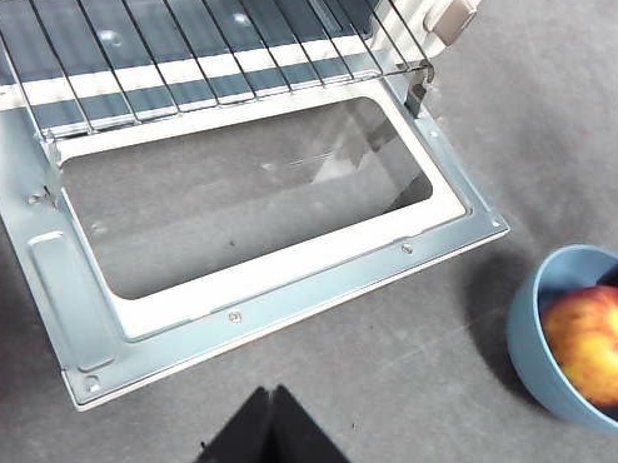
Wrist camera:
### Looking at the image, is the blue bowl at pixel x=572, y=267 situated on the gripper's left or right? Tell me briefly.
Right, judging by the image.

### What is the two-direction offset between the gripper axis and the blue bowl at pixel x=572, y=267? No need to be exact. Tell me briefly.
Move the gripper 21 centimeters right and 7 centimeters down.

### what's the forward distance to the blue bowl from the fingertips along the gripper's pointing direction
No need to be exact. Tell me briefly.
27 centimeters.

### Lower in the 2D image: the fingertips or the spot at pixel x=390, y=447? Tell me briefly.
In the 2D image, the spot at pixel x=390, y=447 appears lower than the fingertips.

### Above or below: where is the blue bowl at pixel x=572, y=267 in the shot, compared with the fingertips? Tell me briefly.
The blue bowl at pixel x=572, y=267 appears above the fingertips in the shot.

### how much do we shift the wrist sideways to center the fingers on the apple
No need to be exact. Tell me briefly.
It comes to 20 centimeters right.

